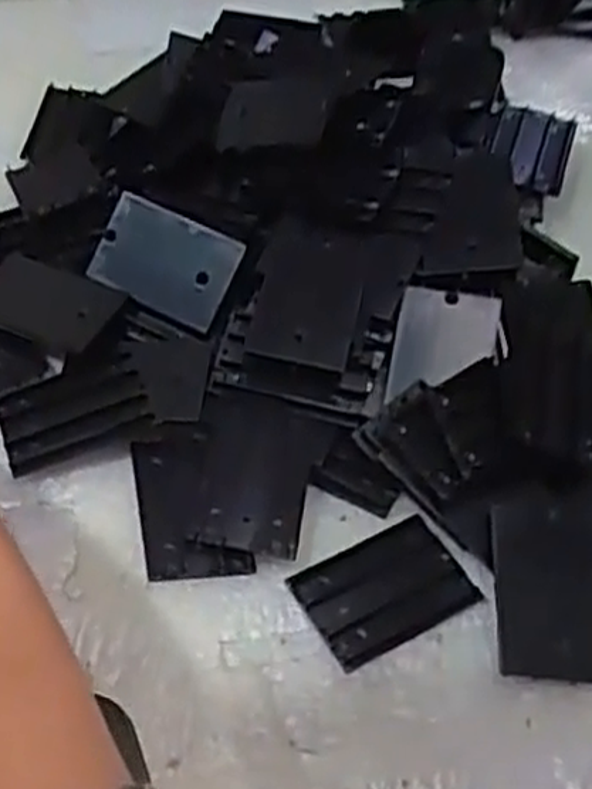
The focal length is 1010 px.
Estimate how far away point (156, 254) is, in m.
0.383
